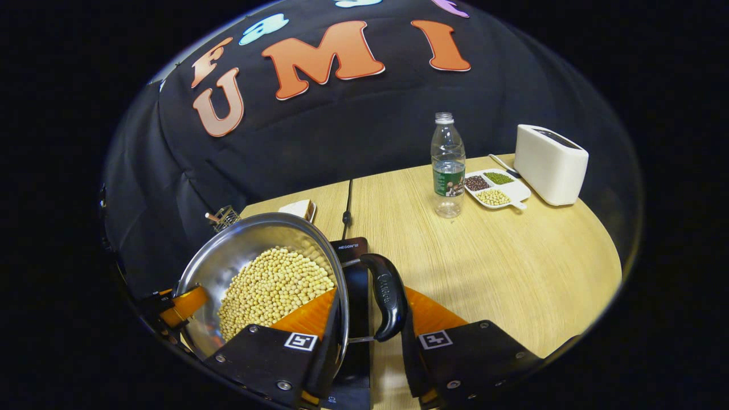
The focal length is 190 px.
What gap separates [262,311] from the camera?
5.97 inches

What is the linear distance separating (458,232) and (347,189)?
1.175ft

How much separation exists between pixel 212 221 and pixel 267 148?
355 millimetres

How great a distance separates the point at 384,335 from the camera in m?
0.09

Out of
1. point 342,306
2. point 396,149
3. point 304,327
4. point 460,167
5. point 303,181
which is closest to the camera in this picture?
point 304,327

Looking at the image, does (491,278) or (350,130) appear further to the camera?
(350,130)

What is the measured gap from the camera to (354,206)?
0.47 meters

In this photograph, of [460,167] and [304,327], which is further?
[460,167]

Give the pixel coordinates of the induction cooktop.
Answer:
(356,267)

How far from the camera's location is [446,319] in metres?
0.08

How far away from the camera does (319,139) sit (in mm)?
560

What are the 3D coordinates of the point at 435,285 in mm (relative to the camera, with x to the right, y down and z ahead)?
(105, 126, 235)

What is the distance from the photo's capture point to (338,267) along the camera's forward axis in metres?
0.13

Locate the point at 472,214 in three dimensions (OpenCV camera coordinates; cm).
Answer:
(22.2, 1.2, 33.0)

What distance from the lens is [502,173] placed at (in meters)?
0.39

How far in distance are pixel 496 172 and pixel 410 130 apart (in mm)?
318

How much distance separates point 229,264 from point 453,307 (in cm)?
32.6

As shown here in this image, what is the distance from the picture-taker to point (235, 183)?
66.3 cm
